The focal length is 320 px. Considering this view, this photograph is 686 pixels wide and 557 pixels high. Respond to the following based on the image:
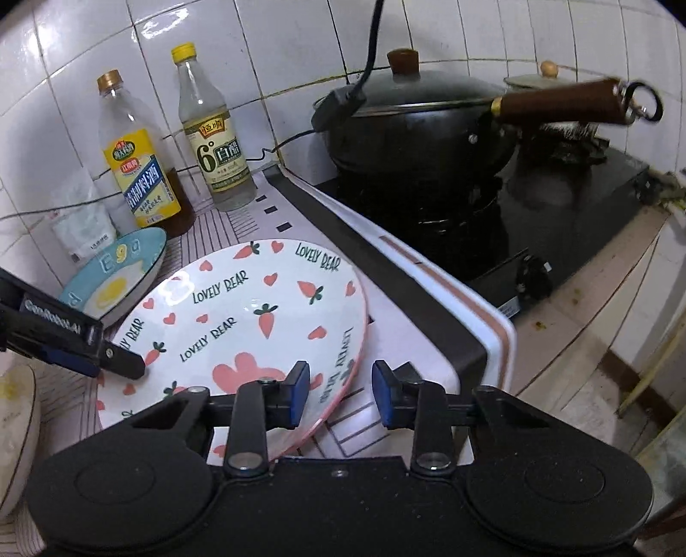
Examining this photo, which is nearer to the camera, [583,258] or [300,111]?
[583,258]

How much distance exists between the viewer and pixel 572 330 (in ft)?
1.022

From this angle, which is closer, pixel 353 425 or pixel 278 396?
pixel 278 396

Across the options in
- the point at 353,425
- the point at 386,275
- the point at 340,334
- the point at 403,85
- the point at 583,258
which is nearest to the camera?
the point at 353,425

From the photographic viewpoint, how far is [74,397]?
205 millimetres

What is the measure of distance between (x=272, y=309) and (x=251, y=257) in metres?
0.057

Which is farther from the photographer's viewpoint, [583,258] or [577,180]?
[577,180]

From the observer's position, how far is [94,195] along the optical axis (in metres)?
0.347

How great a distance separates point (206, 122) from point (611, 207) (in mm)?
635

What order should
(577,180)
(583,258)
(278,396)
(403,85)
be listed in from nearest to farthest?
(278,396) → (403,85) → (583,258) → (577,180)

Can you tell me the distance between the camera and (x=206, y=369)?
196 millimetres

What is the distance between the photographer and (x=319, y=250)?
0.227 meters

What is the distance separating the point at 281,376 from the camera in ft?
0.588

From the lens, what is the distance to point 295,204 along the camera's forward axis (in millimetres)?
378

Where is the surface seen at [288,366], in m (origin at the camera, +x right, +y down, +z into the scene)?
(-0.031, 0.041, 0.184)

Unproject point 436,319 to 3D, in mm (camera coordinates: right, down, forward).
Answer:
(59, 14, 195)

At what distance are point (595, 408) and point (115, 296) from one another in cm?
115.1

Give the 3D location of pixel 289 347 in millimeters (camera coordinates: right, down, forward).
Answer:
(-32, 32, 195)

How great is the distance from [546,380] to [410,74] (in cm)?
40.0

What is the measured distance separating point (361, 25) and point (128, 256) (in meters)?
0.524

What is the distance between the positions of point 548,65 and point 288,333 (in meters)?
0.673

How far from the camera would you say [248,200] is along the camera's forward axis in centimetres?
41.6

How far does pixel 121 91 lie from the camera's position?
0.897 ft
